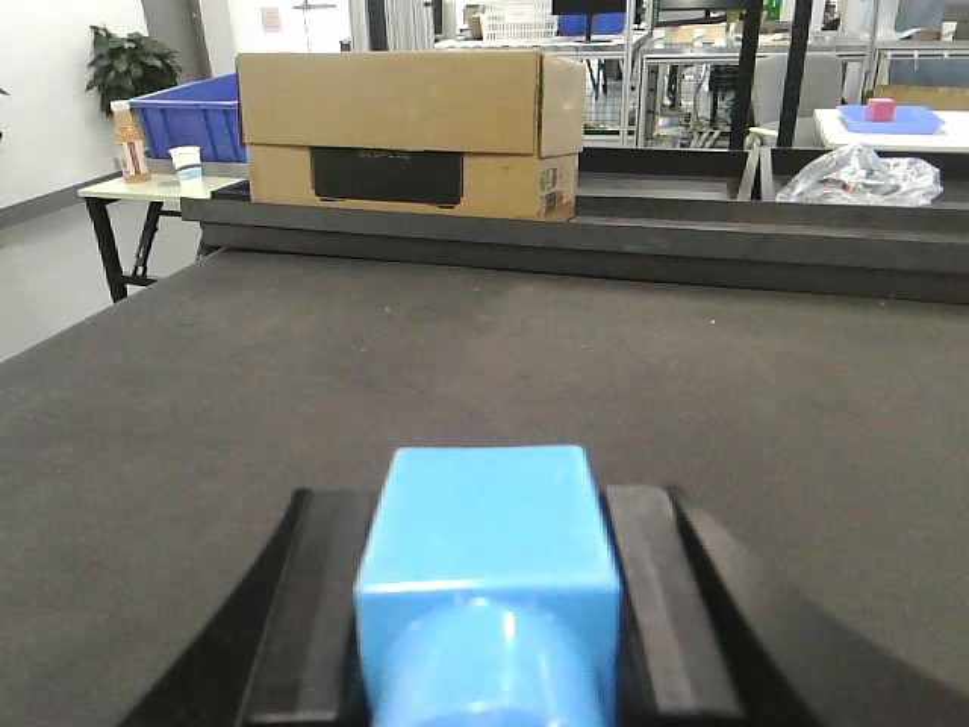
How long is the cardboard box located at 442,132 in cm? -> I make the cardboard box located at 442,132 about 50.4 centimeters.
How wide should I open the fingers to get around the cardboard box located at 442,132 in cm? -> I'd estimate 21.1 centimeters.
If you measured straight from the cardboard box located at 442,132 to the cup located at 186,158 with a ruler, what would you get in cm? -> About 95.0 centimeters.
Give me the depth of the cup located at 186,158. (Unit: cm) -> Roughly 173.4 centimeters from the viewpoint.
